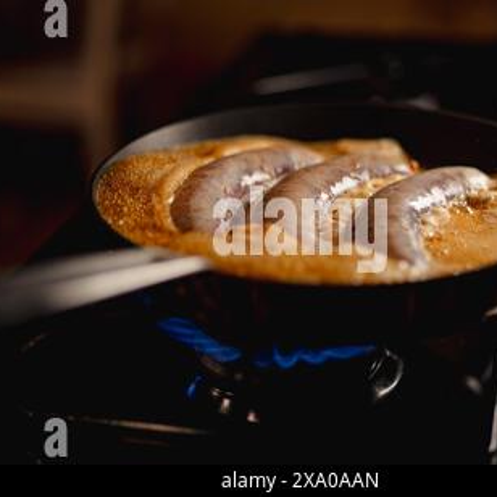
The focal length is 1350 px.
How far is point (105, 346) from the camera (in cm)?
84.7
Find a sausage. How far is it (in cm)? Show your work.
Location: (233, 183)
Edges: (171, 215), (307, 149)
Apparent size = sqrt((307 - 171)**2 + (215 - 149)**2) = 151 px
Actual size ~ 9.4 cm
Depth = focal length * actual size / apparent size = 1350 * 9.4 / 151 = 84.0 cm
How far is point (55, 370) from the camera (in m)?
0.819
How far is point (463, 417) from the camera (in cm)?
76.5
